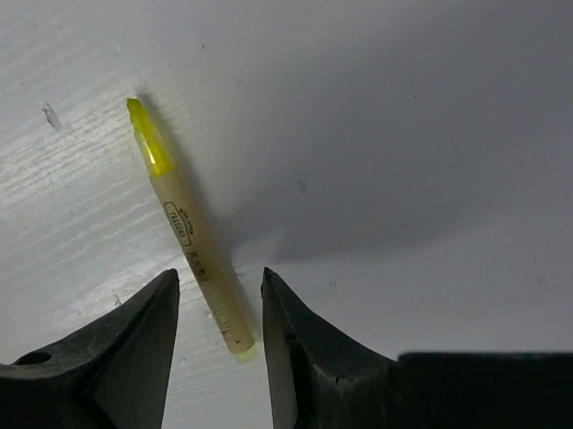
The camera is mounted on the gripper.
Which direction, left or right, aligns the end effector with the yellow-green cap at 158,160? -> That's left.
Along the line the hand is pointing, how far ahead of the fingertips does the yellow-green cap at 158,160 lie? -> 2.7 centimeters along the approach axis.
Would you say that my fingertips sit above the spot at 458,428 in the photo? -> Yes.
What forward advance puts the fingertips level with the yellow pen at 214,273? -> Approx. 0.7 centimeters.
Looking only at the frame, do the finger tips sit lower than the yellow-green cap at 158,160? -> Yes.
